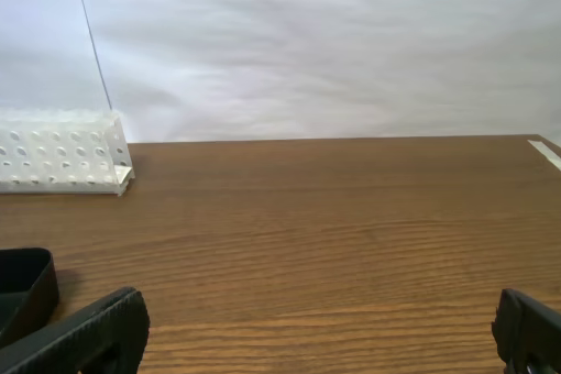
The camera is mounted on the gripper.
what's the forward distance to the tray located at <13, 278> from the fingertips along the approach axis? 13.3 cm
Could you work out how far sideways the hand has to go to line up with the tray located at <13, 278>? Left by 27.3 cm
